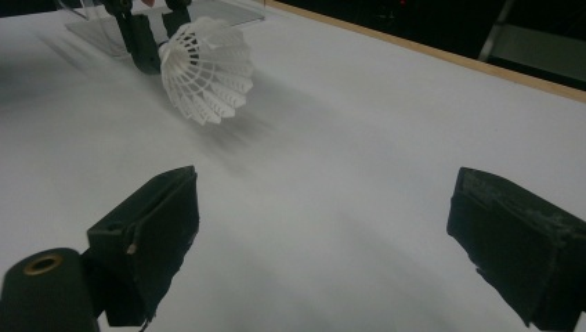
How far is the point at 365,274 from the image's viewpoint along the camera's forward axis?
165 mm

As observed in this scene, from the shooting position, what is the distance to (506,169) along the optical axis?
237mm

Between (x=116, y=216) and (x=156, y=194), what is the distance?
0.033ft

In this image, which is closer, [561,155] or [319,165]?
[319,165]

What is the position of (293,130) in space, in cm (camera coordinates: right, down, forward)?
(0.1, -3.0, 26.3)

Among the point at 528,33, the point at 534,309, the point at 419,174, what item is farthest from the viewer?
the point at 528,33

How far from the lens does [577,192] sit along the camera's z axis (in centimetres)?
22.0

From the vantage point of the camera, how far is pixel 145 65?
0.215 metres

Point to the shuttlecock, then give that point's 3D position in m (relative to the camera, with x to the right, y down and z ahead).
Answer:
(206, 68), at (-0.056, -0.064, 0.197)

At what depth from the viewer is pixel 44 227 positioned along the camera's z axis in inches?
6.95

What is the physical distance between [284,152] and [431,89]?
0.653 feet

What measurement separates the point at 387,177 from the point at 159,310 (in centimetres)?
16.8

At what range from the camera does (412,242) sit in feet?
0.595

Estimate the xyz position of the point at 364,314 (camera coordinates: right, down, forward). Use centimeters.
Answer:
(3.5, 7.4, 14.8)

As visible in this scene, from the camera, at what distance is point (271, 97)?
0.993 feet

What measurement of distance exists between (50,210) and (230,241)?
116 mm

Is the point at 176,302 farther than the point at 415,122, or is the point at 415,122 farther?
the point at 415,122

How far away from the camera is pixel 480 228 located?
0.074 meters
